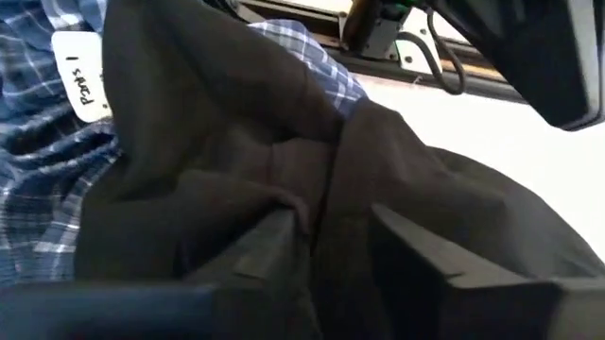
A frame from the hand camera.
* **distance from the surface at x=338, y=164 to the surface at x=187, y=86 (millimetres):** 86
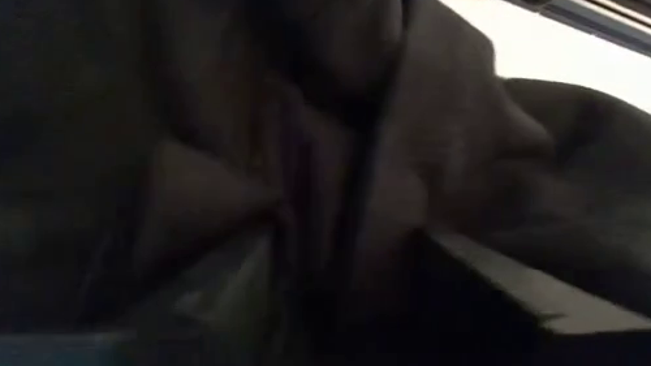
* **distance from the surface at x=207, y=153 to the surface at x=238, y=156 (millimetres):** 8
